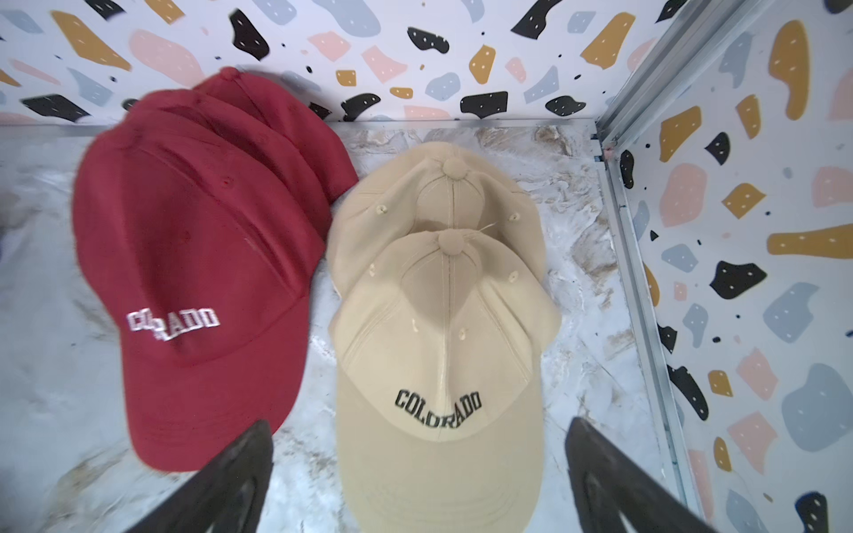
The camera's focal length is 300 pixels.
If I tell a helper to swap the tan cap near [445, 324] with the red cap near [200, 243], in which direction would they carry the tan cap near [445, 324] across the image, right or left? Left
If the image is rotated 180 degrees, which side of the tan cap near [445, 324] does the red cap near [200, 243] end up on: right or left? Right
